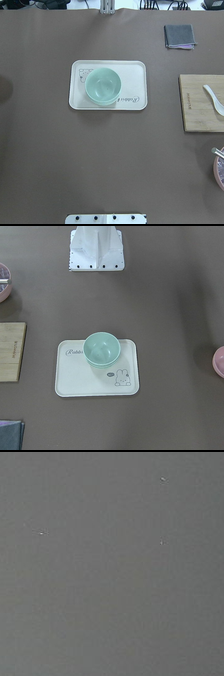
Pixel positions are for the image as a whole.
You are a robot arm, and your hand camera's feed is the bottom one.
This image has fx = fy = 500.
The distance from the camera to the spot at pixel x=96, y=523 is 37.3 cm.
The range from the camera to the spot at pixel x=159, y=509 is 37.6 cm.
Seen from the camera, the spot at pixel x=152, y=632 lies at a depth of 37.3 cm.
